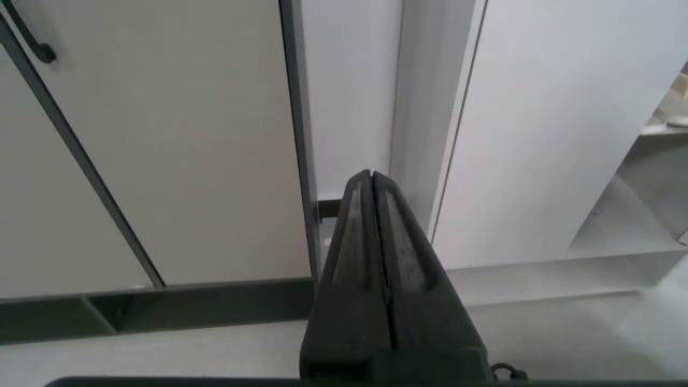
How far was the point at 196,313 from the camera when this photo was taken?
2.128 ft

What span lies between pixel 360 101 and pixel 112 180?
1.434 feet

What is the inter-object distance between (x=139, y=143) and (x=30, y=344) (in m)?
0.529

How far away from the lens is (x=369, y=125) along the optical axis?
715 mm

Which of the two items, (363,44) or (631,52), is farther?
(363,44)

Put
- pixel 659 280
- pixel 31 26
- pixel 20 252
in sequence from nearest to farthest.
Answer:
pixel 31 26
pixel 20 252
pixel 659 280

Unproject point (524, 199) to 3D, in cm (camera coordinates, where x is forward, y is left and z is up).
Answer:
(50.5, -26.1, -0.1)

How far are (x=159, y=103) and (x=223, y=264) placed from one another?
26.6 cm

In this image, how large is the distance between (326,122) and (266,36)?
374 mm

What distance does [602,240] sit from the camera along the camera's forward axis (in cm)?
63.0

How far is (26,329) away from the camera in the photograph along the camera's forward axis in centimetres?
63.6

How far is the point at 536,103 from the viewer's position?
403mm

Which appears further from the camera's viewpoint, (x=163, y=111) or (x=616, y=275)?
(x=616, y=275)

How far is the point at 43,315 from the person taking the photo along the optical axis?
0.635 metres

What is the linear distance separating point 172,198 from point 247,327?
12.71 inches

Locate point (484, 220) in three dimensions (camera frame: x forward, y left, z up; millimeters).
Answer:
(527, -212, -33)

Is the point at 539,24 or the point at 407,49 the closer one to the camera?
the point at 539,24

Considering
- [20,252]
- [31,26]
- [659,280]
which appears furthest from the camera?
[659,280]

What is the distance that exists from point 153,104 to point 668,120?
2.272 ft

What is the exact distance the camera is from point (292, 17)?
32.8 centimetres

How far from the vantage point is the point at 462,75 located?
0.373 metres

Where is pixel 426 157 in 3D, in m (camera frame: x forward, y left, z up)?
(0.506, -0.120, 0.059)

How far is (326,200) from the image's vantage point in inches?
32.76
